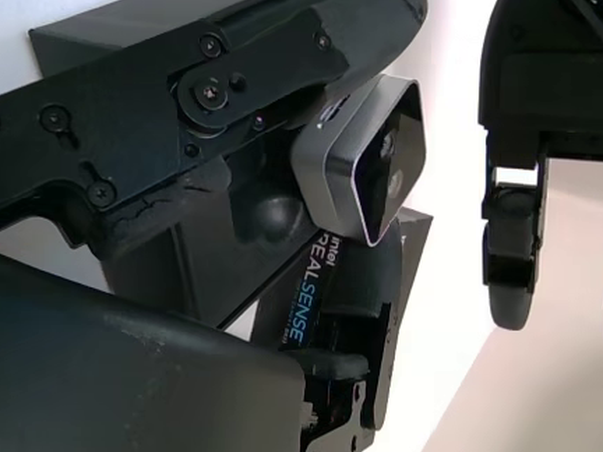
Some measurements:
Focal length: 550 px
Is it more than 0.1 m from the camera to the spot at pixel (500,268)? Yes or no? yes
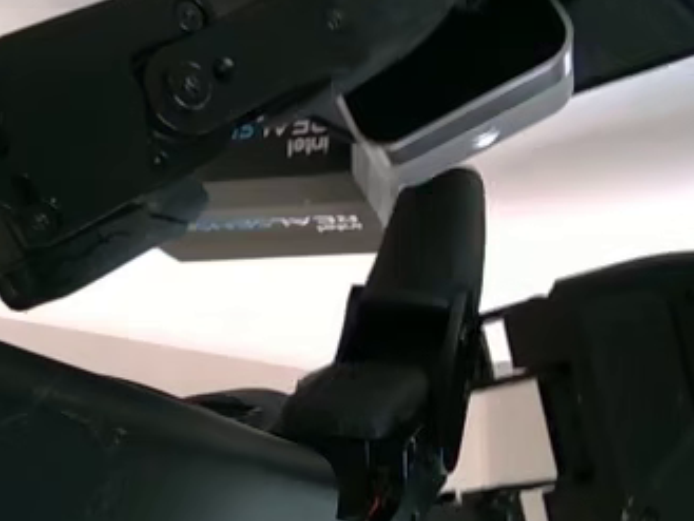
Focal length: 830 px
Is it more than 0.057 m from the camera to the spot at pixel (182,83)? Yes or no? yes
